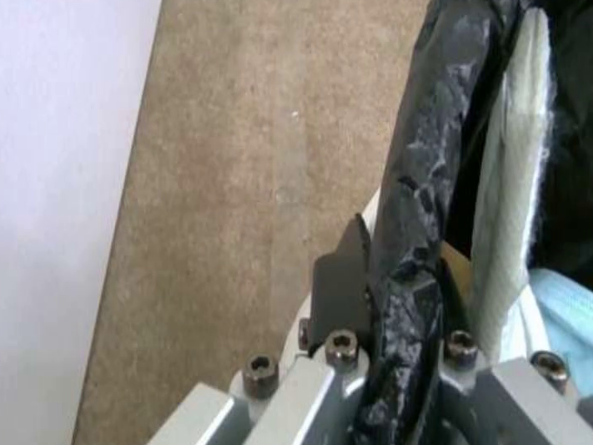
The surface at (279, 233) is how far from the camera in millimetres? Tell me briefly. 544 mm, roughly.
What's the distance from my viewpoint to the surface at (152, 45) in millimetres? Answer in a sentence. The depth is 673 mm.
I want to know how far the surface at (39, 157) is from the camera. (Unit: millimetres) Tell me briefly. About 377 mm.
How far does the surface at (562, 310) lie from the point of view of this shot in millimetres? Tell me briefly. Roughly 187 mm.
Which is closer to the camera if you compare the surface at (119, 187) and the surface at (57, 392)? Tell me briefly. The surface at (57, 392).
